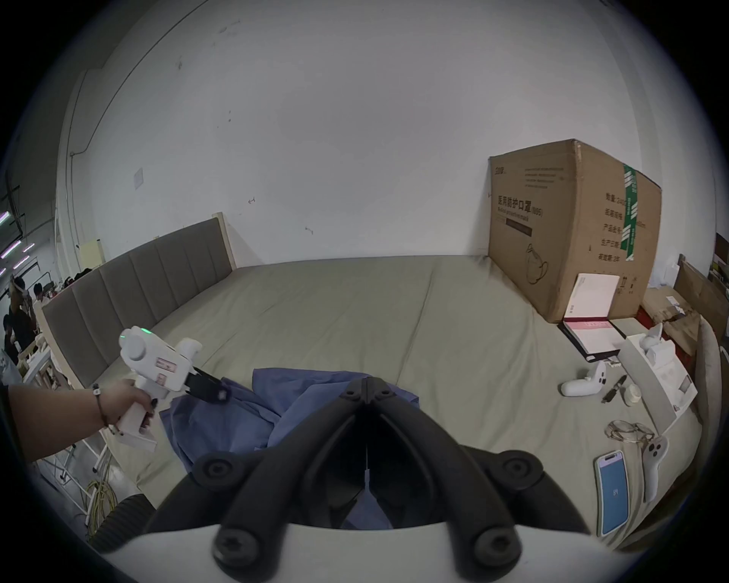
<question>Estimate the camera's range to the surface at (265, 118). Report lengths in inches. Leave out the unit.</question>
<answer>32.4</answer>
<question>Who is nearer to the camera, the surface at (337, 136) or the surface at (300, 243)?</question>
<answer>surface at (337, 136)</answer>
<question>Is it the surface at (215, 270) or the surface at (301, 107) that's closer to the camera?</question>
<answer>surface at (301, 107)</answer>
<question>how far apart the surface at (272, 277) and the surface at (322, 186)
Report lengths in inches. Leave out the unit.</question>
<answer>20.2</answer>
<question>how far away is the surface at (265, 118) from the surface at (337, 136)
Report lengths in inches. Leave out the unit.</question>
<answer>17.3</answer>
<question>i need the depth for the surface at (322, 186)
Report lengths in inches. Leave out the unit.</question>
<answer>38.3</answer>
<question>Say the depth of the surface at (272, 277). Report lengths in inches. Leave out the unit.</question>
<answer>38.3</answer>
